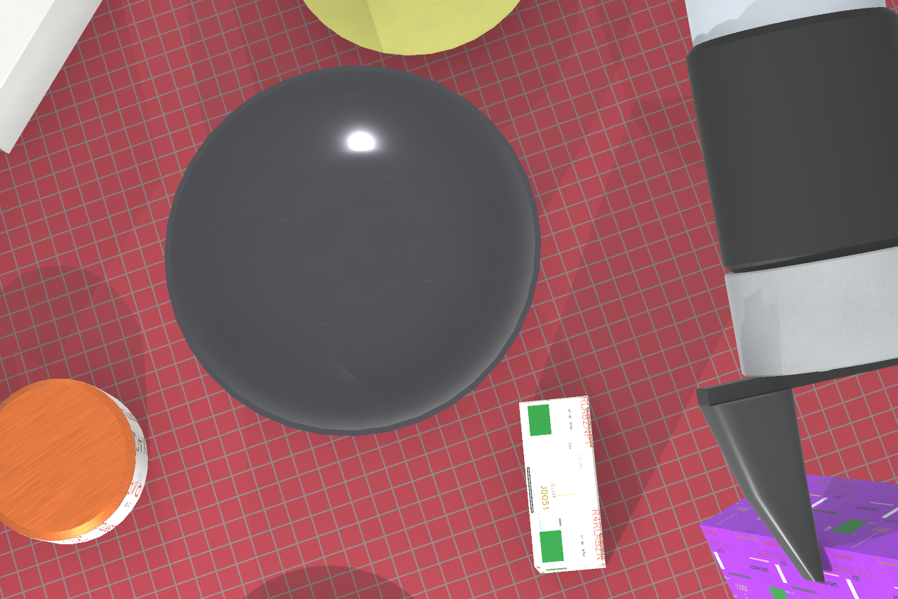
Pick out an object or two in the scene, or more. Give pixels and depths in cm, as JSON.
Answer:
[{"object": "can", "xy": [68, 461], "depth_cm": 98.3}]

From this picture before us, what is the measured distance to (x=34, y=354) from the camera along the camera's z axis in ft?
3.386

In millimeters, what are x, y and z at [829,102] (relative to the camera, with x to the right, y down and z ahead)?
(124, -65, 619)

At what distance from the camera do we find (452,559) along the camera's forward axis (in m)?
0.991

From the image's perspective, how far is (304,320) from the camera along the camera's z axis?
1.017 m

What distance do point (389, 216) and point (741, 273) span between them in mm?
405

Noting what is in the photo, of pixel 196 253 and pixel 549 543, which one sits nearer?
pixel 549 543

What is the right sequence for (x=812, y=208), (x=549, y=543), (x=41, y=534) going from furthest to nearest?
(x=41, y=534) > (x=549, y=543) > (x=812, y=208)

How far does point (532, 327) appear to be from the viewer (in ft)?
3.315

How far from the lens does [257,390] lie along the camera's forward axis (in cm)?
97.4

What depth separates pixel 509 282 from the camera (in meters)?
0.983

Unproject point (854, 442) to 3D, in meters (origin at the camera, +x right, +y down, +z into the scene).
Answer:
(0.211, 0.075, 0.984)

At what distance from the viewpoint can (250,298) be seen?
1.013 m

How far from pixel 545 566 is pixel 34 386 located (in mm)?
287

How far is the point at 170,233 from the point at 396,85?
5.52 inches

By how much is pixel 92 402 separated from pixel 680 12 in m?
0.380

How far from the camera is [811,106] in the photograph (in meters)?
0.620

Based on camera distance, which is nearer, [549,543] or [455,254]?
[549,543]
